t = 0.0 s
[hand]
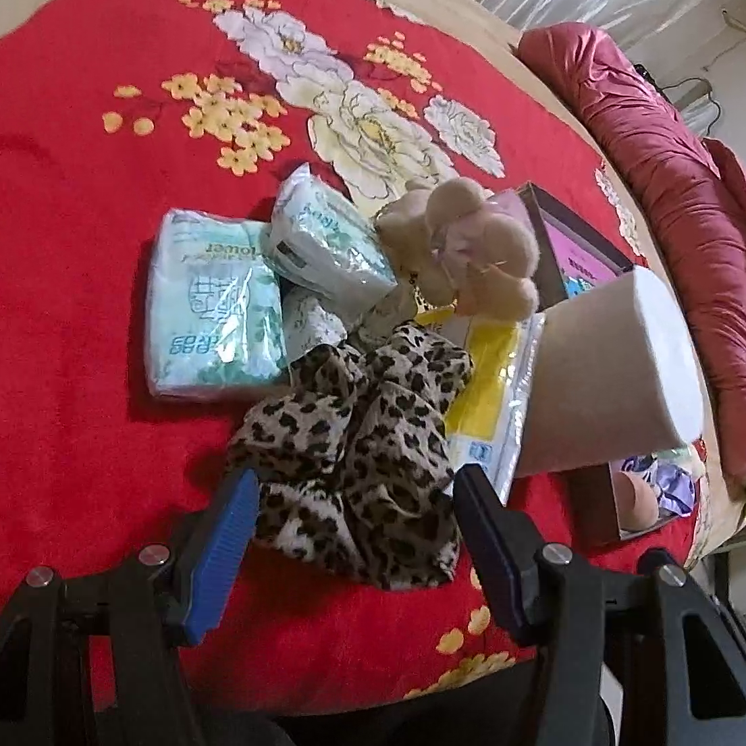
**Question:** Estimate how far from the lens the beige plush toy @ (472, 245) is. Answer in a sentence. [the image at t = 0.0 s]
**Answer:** The camera's distance to the beige plush toy @ (472, 245) comes out to 166 mm.

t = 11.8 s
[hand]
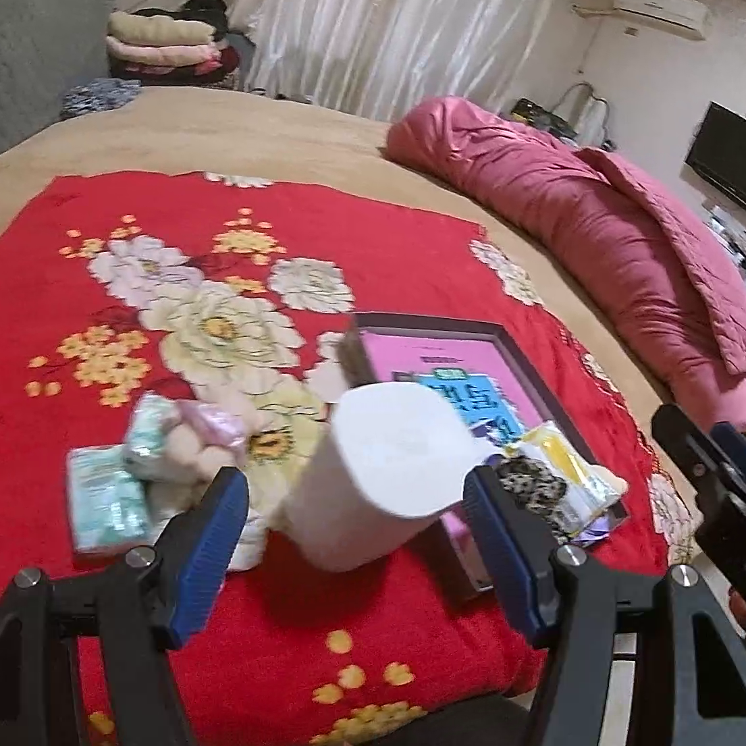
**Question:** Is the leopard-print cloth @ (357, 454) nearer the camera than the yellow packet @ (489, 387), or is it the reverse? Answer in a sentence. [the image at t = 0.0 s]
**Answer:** Comparing the leopard-print cloth @ (357, 454) and the yellow packet @ (489, 387), the smaller distance from the camera belongs to the leopard-print cloth.

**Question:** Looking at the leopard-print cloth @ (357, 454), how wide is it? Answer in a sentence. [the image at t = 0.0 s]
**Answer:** The width of the leopard-print cloth @ (357, 454) is 72 mm.

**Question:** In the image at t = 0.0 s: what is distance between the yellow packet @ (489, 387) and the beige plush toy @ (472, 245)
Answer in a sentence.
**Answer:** The actual distance between the yellow packet @ (489, 387) and the beige plush toy @ (472, 245) is close to 60 mm.

